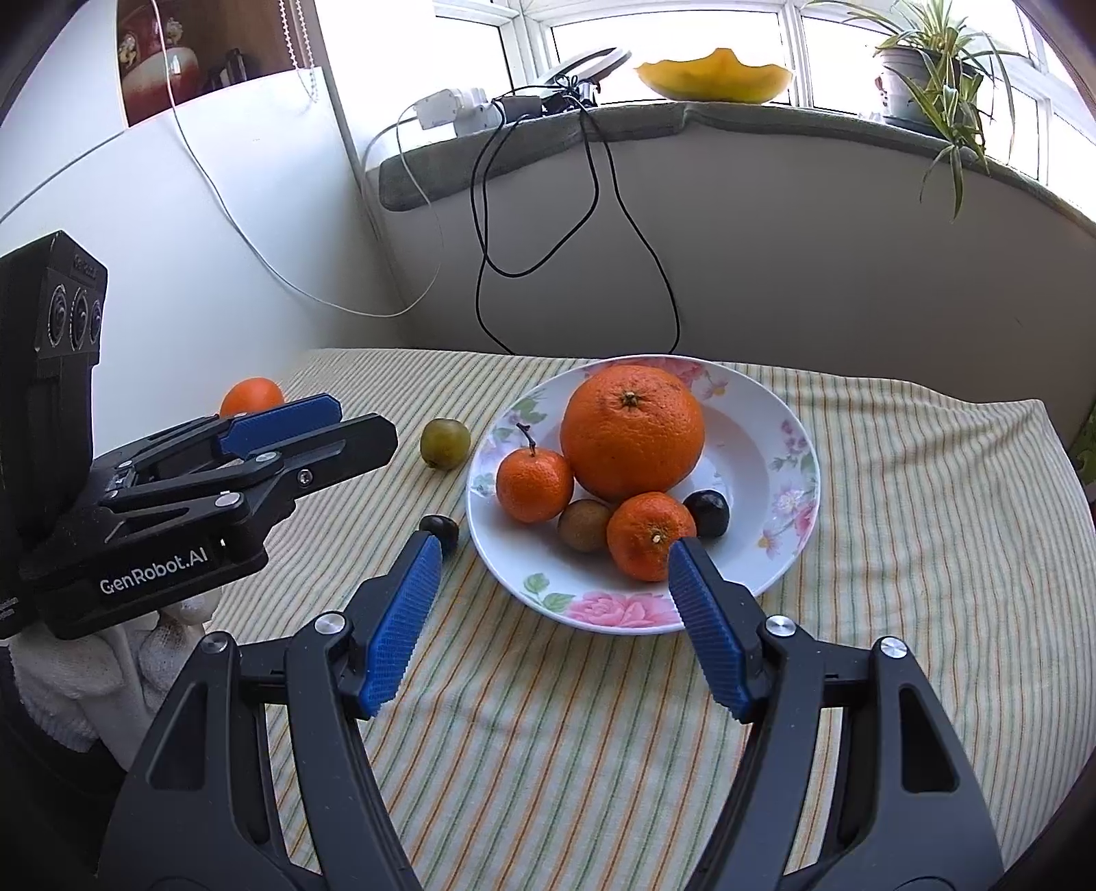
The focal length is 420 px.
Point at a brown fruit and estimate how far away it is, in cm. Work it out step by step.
Position in the image: (583, 526)
Edge pixels: (579, 552), (588, 499)
Size in the image = sqrt((588 - 579)^2 + (552 - 499)^2) = 54 px
Physical size: about 2.5 cm
Depth = focal length * physical size / size in the image = 420 * 2.5 / 54 = 19.4 cm
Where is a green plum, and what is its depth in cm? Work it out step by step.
Position in the image: (446, 444)
Edge pixels: (441, 470), (449, 418)
Size in the image = sqrt((449 - 441)^2 + (470 - 418)^2) = 53 px
Physical size: about 3.3 cm
Depth = focal length * physical size / size in the image = 420 * 3.3 / 53 = 26.2 cm
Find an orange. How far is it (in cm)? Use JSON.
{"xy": [253, 396], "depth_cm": 32.8}
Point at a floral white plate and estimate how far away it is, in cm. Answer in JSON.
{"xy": [774, 438], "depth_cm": 20.2}
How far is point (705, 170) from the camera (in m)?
0.347
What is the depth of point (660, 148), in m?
0.348
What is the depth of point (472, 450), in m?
0.281
